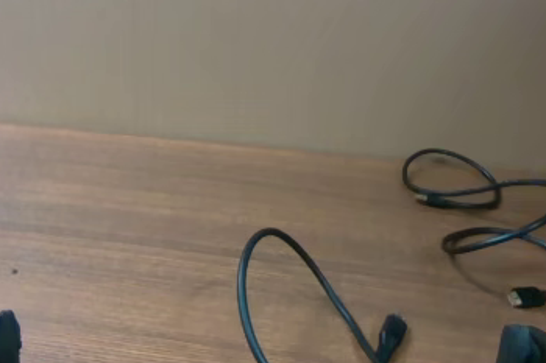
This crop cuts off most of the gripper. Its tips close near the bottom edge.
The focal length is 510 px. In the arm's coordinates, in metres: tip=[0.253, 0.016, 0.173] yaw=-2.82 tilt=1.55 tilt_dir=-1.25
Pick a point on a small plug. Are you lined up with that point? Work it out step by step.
Small plug: at (524, 298)
Spot straight below the gripper: below the image
Gap right in the image ≈ 0.209 m
Gap up in the image ≈ 0.237 m
Image right, in the arm's axes = (cos(yaw), sin(yaw)) = (cos(-2.82), sin(-2.82)) = (-0.949, -0.316)
Image up, in the arm's axes = (-sin(yaw), cos(yaw)) = (0.316, -0.949)
Move = gap right · image right + gap up · image up = 0.209 · (-0.949, -0.316) + 0.237 · (0.316, -0.949) = (-0.123, -0.291) m
Target = tip + move = (0.253, 0.016) + (-0.123, -0.291) = (0.130, -0.275) m
Length of the move = √((-0.123)² + (-0.291)²) = 0.316 m
Lined up (within 0.02 m)? 0.316 ≥ 0.02, so no
